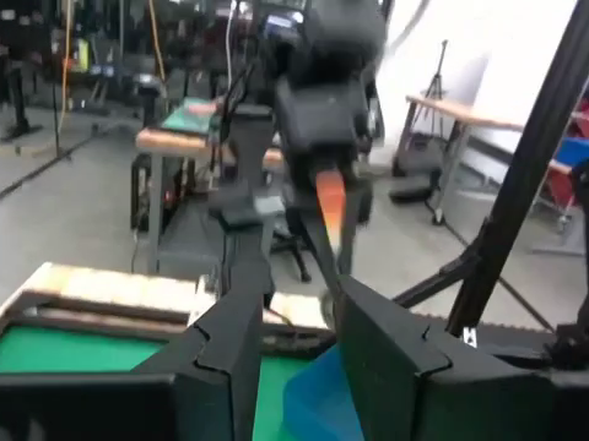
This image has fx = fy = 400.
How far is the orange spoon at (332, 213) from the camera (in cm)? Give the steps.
Real span: about 6.2 cm
Edges: (329, 171), (336, 250)
Apparent span = sqrt((336 - 329)^2 + (250 - 171)^2) = 79 px
Depth = focal length * real span / apparent span = 400 * 6.2 / 79 = 31.4 cm
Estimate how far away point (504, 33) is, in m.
3.95
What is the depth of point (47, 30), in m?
3.26
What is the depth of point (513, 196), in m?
0.54
